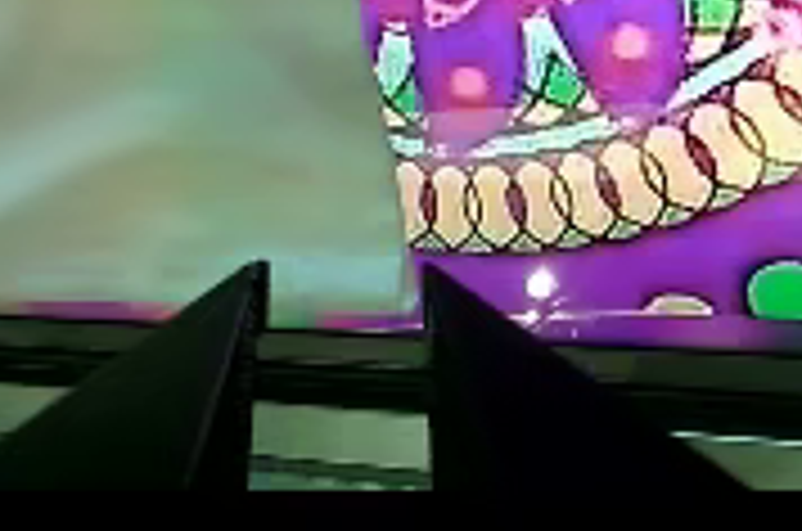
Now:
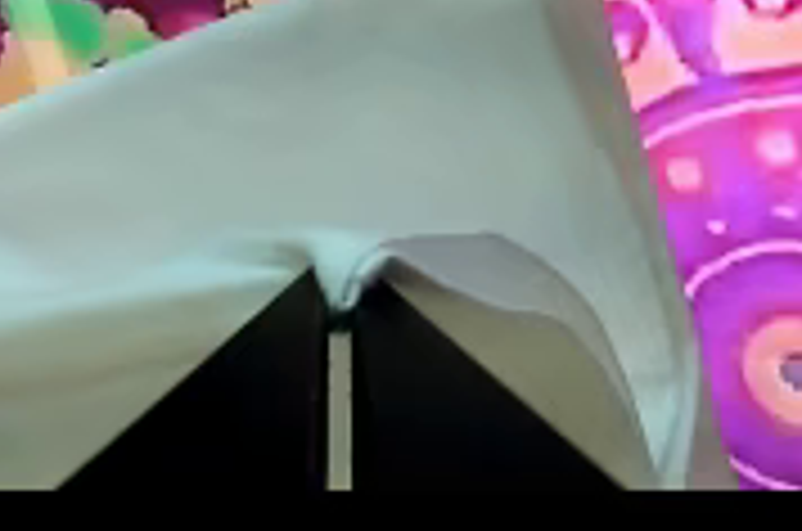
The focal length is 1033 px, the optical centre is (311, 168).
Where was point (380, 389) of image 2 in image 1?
on the gripper
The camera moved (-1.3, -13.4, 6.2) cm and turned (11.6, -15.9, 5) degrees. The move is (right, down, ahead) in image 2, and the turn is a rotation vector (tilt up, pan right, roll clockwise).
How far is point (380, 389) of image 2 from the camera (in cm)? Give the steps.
In image 1: it moves with the camera, so can't triangulate
Estimated depth ~ 12.0 cm
